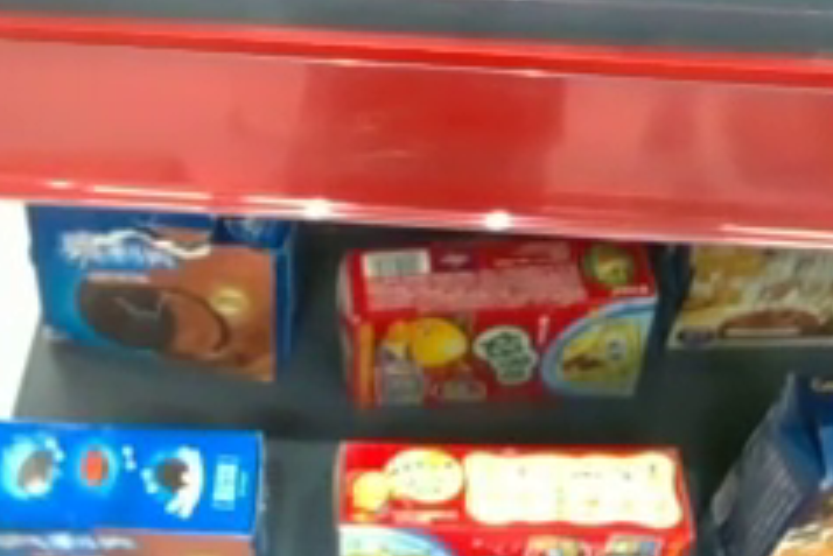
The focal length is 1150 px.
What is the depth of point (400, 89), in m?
0.226
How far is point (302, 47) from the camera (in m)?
0.225
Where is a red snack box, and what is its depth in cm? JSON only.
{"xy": [477, 522], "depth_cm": 47.6}
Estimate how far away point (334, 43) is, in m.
0.226
